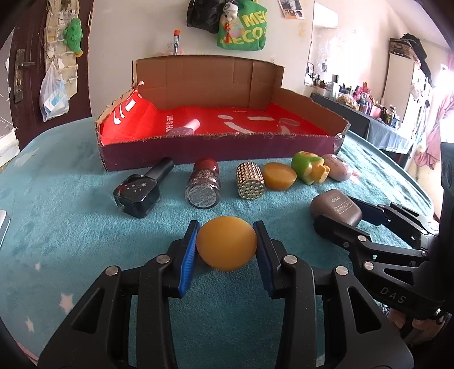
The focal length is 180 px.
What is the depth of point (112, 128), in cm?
18.8
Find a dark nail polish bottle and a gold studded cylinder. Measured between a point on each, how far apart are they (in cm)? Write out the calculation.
Dark nail polish bottle: pixel (142, 194), depth: about 13.0 cm
Gold studded cylinder: pixel (250, 182), depth: about 15.4 cm
Difference across the image: about 9.0 cm
Depth difference = 15.4 - 13.0 = 2.4 cm
Total distance = sqrt(difference across the image^2 + depth difference^2) = sqrt(9.0^2 + 2.4^2) = 9.3 cm
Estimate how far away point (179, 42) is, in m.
0.87
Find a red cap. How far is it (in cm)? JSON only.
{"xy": [206, 165], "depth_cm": 16.6}
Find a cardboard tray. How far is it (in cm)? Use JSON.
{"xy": [216, 149], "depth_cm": 19.4}
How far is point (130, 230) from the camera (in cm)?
12.0
